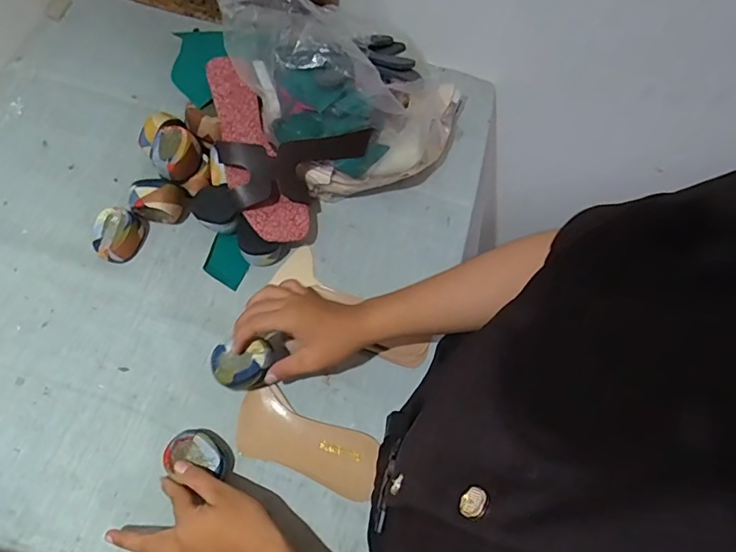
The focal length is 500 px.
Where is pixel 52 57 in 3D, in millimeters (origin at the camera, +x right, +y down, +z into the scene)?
(-451, -313, 669)

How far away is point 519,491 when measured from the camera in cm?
22.2

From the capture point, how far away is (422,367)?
0.56 metres

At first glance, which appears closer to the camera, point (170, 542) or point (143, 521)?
point (170, 542)

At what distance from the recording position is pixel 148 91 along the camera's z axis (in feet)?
2.18

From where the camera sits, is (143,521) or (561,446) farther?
(143,521)

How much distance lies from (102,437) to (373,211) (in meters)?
0.40

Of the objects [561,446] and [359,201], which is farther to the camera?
[359,201]

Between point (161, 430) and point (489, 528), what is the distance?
0.39 meters

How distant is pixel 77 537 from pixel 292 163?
44.0 cm

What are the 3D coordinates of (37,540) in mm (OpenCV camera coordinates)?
(-317, 254, 446)

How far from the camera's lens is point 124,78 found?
671 mm

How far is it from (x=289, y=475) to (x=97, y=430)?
206 mm

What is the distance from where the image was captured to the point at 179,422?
508mm

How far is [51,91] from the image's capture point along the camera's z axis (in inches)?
25.49

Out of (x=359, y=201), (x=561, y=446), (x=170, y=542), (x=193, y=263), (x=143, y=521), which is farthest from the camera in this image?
(x=359, y=201)

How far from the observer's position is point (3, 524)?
0.45 metres

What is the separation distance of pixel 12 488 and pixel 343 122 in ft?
1.66

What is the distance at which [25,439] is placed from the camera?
47.8cm

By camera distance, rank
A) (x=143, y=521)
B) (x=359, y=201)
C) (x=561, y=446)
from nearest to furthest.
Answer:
1. (x=561, y=446)
2. (x=143, y=521)
3. (x=359, y=201)

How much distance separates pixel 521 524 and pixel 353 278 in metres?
0.41

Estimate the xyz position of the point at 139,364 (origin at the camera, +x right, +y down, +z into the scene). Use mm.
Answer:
(-252, 97, 525)

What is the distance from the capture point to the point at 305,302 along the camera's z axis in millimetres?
480
